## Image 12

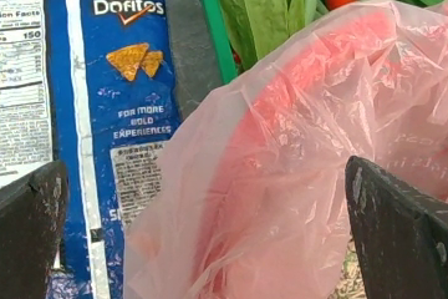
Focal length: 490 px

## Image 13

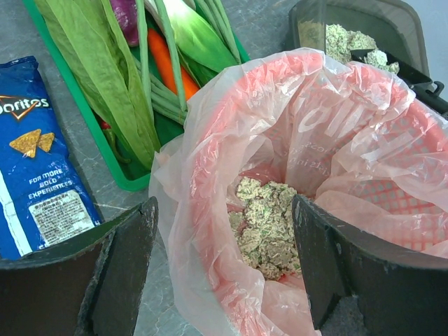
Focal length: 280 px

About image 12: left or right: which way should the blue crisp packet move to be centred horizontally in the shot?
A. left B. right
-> B.
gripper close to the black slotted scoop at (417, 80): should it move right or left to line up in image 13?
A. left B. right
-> B.
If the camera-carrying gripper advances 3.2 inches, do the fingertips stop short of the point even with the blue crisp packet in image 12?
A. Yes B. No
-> A.
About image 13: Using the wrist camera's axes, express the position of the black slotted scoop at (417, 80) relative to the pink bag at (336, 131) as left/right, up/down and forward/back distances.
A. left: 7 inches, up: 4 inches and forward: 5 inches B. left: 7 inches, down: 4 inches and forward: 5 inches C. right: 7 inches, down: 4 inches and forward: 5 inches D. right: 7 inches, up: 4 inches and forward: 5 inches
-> D.
